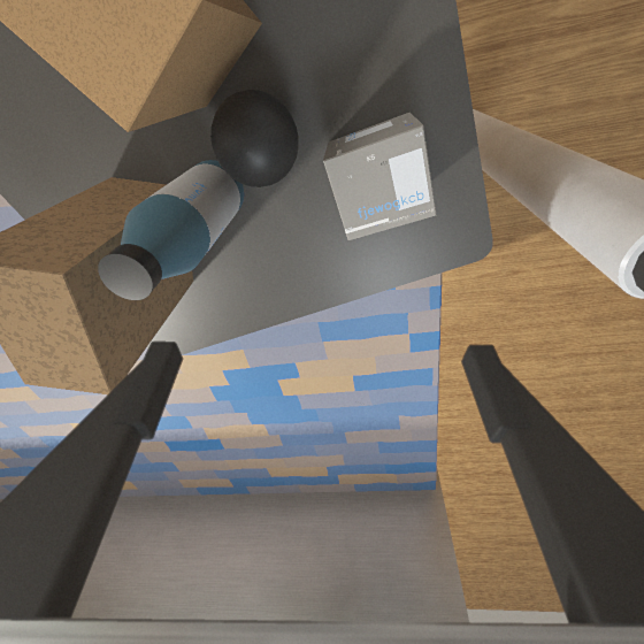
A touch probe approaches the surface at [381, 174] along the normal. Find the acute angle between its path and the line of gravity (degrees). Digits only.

0

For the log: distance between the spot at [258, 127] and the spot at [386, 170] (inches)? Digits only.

4

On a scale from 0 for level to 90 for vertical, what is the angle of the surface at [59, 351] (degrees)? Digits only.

0

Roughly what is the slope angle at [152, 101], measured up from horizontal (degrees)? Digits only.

90

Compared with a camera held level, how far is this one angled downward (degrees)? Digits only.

52

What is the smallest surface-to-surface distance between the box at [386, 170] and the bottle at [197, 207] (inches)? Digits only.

3

